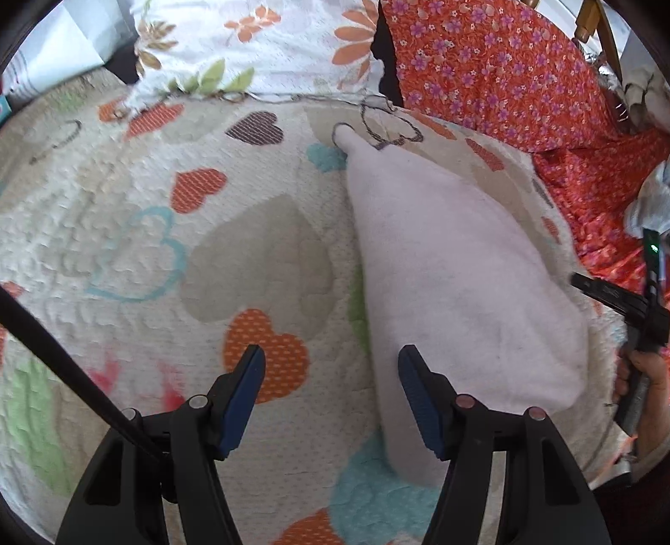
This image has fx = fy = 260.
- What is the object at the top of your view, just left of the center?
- It is a white pillow with a printed pattern of orange flowers and green leaves.
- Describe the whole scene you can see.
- I see a bed covered with a light quilt printed with colorful hearts, and a pale pink piece of cloth lies folded on it. A patterned white pillow and red floral fabric are at the far end. Black gripper jaws are in the foreground, and a hand at the right edge holds a black device.
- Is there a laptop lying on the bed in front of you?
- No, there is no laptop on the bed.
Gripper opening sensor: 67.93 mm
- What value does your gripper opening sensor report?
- My gripper opening sensor reports 67.93 mm.
- What's the distance from my viewpoint to the heart-patterned quilt seen at x=157, y=251?
- The image puts the heart-patterned quilt seen at x=157, y=251 at a depth of 17.0 cm.
